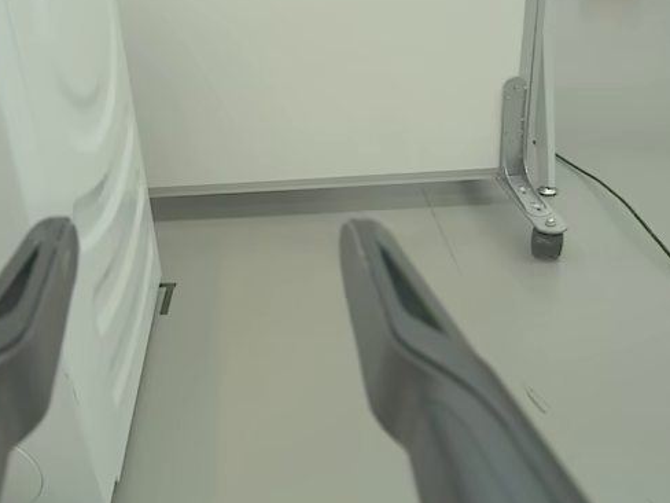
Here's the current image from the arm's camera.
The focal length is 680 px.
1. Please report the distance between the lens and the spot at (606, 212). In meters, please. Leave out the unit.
1.314
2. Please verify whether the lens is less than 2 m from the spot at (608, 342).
Yep.
